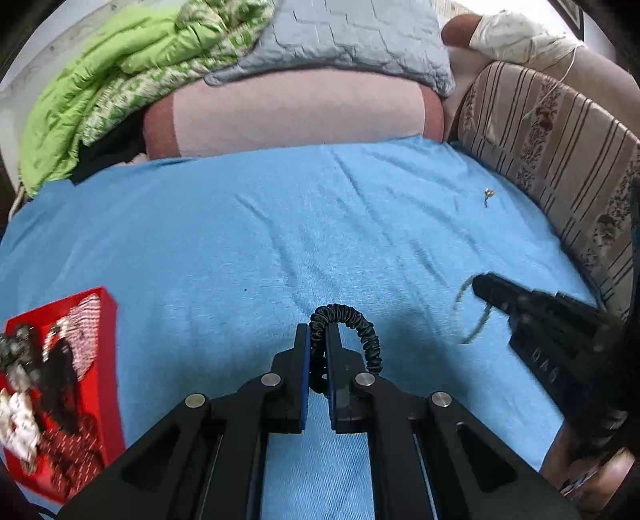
Q: Pixel 212,277 — depth (millimeters)?
A: 251 mm.
Q: Depth to pixel 403,115, please. (Unit: millimeters)
A: Pixel 403,115 sits about 516 mm away.
Q: From the camera's point of view, is pixel 365,78 more than 300 mm away? Answer yes or no.
A: yes
Q: Which would the camera see as farther away: pixel 291,109 or pixel 217,249?
A: That would be pixel 291,109.
Q: Camera-to-pixel 412,171 range (millimeters)?
A: 433 mm.
